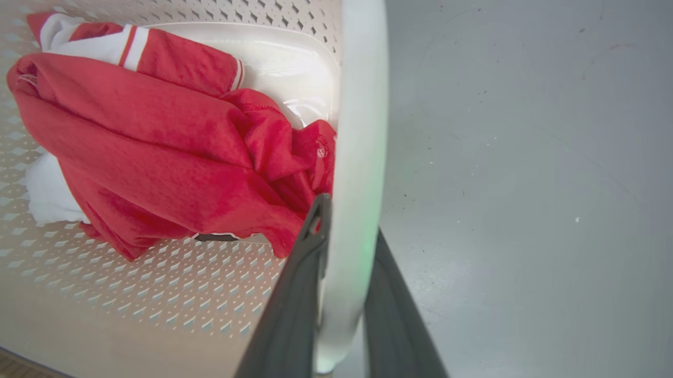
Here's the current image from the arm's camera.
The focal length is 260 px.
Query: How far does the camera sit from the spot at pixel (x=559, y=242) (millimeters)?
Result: 211
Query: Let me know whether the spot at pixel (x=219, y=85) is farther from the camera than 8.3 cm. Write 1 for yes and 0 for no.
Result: 1
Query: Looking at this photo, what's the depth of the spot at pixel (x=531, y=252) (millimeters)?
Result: 216
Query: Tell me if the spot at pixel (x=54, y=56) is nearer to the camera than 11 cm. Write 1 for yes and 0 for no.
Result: 0
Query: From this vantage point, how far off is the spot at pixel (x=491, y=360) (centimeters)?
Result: 23.7
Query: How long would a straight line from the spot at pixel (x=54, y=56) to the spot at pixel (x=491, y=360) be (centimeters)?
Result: 42.5
